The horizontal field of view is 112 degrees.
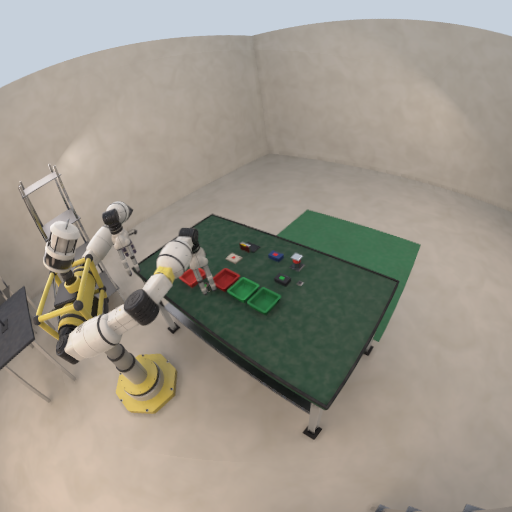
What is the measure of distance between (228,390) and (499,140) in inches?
203.21

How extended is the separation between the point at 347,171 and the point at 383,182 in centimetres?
80.6

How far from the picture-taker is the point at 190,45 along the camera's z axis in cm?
357.2

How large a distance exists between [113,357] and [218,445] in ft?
3.138

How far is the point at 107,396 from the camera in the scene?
182.8 centimetres

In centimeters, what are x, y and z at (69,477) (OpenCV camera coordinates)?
(-150.7, 179.0, 118.1)

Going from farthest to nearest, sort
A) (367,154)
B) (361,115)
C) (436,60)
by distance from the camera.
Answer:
(367,154) → (361,115) → (436,60)

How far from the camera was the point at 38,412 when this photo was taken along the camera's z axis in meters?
1.627

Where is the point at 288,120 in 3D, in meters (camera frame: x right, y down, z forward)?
(0.729, -3.038, 5.320)

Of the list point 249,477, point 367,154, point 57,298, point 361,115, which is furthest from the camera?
point 367,154

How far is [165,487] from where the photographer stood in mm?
1231

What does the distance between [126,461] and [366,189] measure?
15.589ft

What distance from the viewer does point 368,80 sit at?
3.677 m

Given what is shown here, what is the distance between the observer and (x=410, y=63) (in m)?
2.988

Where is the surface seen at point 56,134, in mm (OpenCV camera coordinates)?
(-2784, -1696, 2640)

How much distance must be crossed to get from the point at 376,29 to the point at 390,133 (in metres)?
1.980

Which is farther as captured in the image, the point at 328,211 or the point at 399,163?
the point at 399,163

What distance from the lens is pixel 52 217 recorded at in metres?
3.013

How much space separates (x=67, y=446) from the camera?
1.405 meters

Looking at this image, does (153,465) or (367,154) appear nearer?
(153,465)

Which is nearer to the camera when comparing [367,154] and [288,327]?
[288,327]

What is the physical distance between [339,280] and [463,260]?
219.9cm

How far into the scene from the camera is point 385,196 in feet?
12.567
